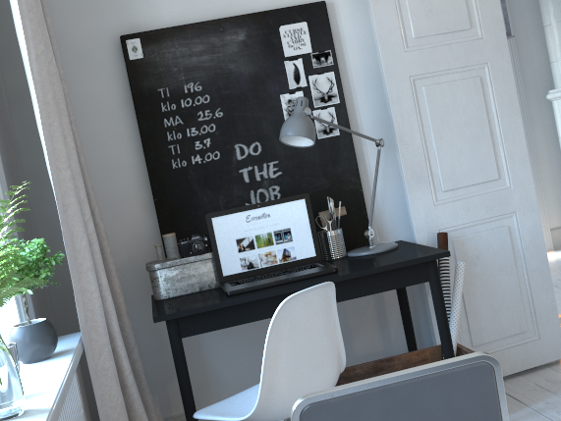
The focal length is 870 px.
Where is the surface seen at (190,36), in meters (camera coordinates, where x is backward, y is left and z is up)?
(-3.90, 0.41, 0.78)

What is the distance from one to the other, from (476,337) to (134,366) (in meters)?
1.58

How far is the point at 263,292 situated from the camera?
3.26m

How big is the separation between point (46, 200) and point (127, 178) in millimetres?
366

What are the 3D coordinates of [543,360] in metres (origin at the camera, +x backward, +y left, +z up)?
(-4.17, -1.26, -0.72)

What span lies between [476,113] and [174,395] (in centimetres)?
192

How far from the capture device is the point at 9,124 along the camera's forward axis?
3.76 m

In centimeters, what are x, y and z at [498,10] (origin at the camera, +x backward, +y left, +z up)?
(-410, -103, 95)

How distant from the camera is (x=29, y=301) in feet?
10.4

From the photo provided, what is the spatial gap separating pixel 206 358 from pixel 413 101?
1.51m

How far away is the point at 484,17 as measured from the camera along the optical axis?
4079 mm

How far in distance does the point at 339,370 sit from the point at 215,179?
4.27ft

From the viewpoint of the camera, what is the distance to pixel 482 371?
1.69 meters

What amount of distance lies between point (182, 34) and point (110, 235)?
0.96m

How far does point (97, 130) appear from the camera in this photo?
3.91m

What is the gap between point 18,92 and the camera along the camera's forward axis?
3.85 meters

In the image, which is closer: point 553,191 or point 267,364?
point 267,364

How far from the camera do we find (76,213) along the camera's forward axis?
3.12 m

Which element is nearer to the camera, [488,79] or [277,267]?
[277,267]

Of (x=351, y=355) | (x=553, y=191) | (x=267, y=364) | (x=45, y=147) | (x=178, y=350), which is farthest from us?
(x=553, y=191)

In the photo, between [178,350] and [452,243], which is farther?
[452,243]

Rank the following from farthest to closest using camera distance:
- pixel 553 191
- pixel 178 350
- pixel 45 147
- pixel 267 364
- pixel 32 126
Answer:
pixel 553 191, pixel 32 126, pixel 178 350, pixel 45 147, pixel 267 364

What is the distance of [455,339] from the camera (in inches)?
147
